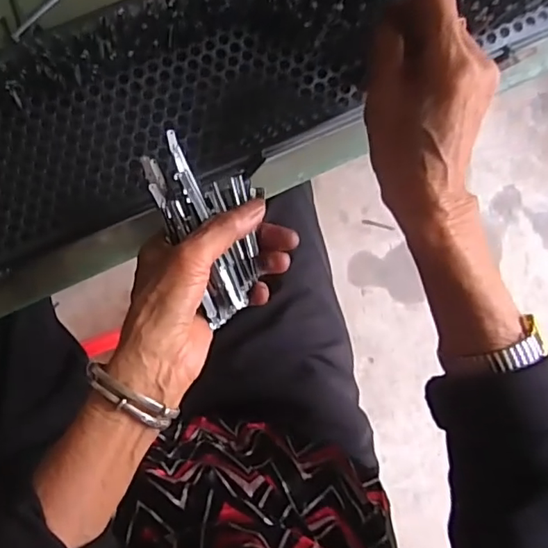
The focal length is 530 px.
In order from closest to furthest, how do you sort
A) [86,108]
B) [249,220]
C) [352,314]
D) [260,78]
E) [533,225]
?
[249,220]
[86,108]
[260,78]
[352,314]
[533,225]

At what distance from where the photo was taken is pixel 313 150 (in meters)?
0.483

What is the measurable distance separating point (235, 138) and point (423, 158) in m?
0.134

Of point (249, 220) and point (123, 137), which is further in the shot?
point (123, 137)

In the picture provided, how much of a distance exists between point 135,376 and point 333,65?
0.923 ft

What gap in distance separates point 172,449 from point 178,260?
195 millimetres

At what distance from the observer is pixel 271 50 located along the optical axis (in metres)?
0.423

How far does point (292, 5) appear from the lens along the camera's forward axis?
404 mm

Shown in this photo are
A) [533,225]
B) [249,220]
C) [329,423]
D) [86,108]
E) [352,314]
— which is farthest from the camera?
[533,225]

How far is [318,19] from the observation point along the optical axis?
0.411 m

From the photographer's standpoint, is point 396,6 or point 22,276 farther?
point 22,276

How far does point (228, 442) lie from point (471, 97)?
30.5 cm

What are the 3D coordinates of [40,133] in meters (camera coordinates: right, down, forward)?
(-0.173, -0.103, 0.370)

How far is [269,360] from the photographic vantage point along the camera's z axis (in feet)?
1.730

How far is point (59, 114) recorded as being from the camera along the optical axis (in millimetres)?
373

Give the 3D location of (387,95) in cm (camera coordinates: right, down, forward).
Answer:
(6.4, -11.0, 36.6)

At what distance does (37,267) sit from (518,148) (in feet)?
3.766

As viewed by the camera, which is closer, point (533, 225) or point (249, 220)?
point (249, 220)

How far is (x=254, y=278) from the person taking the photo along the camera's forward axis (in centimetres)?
35.5

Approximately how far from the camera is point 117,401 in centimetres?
29.2

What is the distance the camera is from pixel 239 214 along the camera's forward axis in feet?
1.091

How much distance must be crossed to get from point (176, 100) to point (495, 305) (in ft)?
0.846

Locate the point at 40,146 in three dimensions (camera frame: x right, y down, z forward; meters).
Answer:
(-0.173, -0.094, 0.369)
